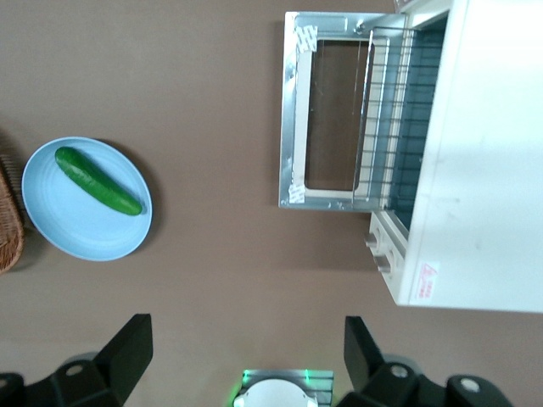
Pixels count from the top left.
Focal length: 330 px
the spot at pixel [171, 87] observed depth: 20.3 inches
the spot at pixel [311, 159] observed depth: 21.8 inches
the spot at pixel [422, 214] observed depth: 14.1 inches
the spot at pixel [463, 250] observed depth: 14.6 inches
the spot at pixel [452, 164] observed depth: 13.3 inches
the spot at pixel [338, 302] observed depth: 25.4 inches
